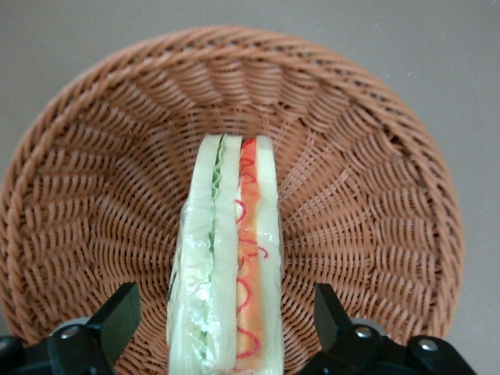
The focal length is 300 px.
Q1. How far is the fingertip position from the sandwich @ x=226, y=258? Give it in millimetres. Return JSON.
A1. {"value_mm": 26}

